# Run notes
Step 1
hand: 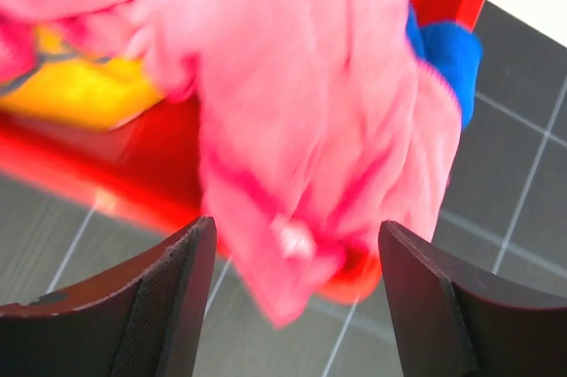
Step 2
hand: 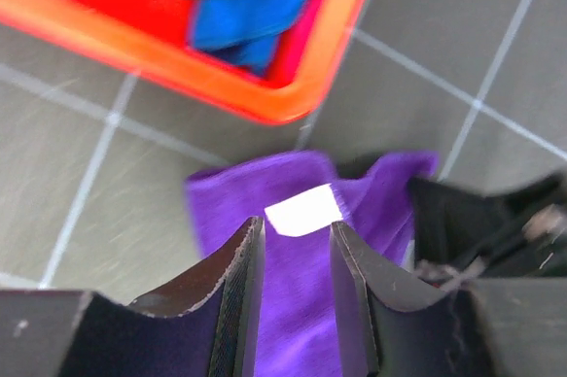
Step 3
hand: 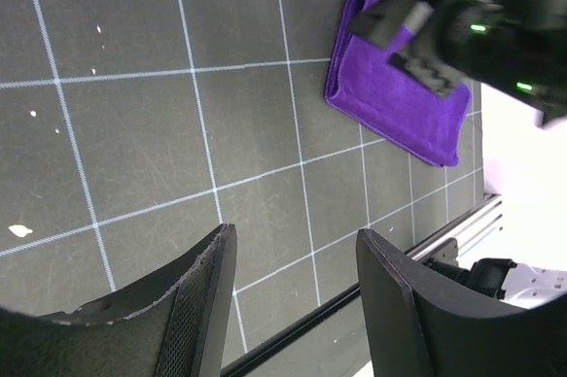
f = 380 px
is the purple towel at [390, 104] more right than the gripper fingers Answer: yes
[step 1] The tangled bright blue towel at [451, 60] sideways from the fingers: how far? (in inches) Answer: It comes to 3.7 inches right.
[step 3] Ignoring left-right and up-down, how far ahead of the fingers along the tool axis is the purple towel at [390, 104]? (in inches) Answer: 12.4 inches forward.
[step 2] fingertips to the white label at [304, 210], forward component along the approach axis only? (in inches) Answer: It's 1.9 inches.
